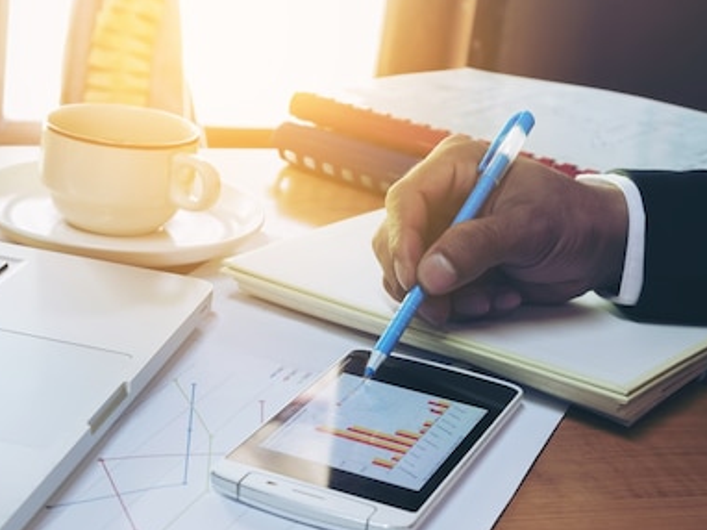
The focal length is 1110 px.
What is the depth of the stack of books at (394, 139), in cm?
106.2
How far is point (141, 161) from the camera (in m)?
0.825
